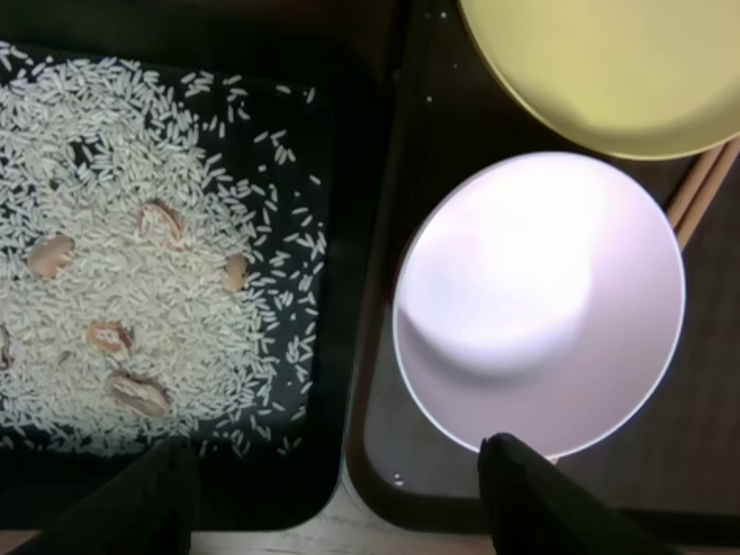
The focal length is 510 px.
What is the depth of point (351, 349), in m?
0.213
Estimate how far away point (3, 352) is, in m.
0.205
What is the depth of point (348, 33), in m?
0.210
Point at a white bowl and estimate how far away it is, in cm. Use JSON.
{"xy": [542, 288], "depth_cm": 23.6}
